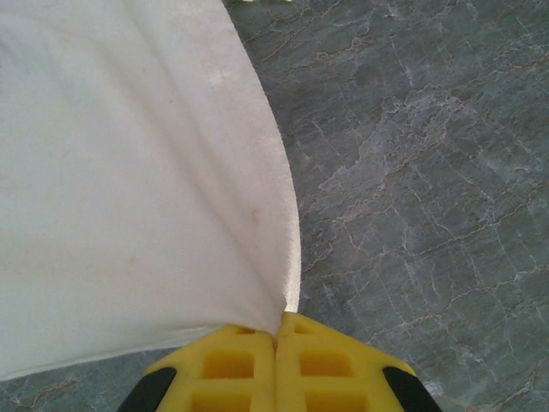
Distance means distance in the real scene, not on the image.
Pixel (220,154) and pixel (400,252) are 0.114 m apart.
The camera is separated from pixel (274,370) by 0.065 m.
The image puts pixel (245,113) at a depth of 0.185 m.
